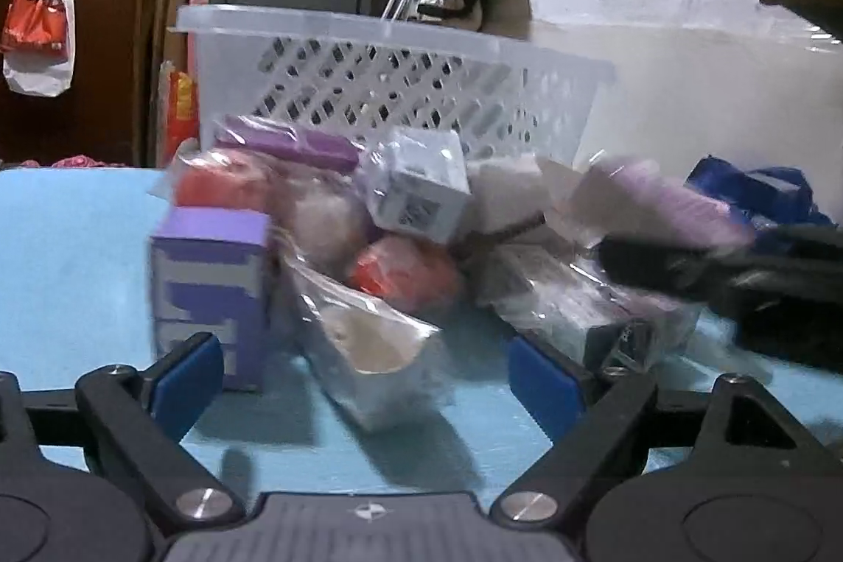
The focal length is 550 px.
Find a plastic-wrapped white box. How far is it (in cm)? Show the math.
Location: (415, 177)
Opposite edges: (365, 185), (469, 185)
Size in the image = 469 - 365 = 104 px
Physical size ≈ 4.1 cm
Depth = focal length * physical size / size in the image = 550 * 4.1 / 104 = 21.7 cm
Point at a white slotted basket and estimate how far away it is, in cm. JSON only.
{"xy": [358, 77], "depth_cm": 28.8}
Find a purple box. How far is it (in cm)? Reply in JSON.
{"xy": [207, 253], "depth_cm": 16.4}
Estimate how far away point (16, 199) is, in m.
0.33
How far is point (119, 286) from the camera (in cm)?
23.8
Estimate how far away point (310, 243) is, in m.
0.22
